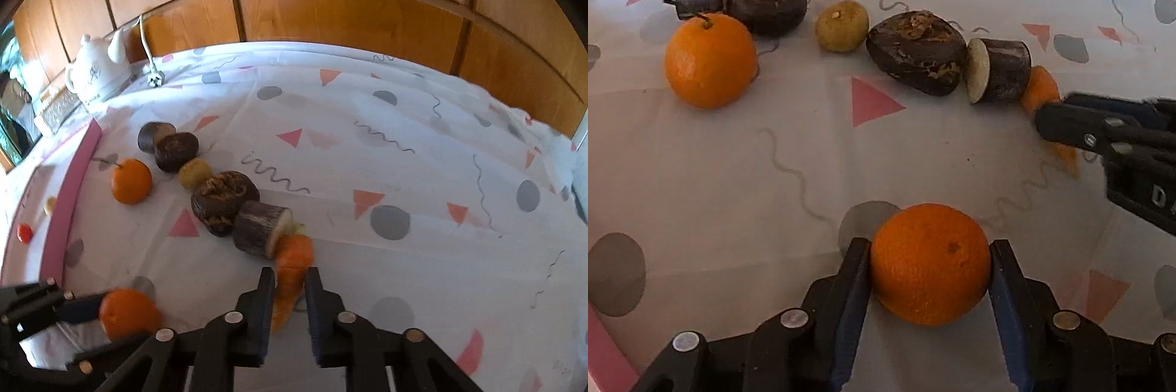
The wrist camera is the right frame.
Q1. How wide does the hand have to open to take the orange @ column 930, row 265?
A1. I'd put it at 1.4 inches.

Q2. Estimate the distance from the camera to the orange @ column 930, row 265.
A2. I'd estimate 3.8 inches.

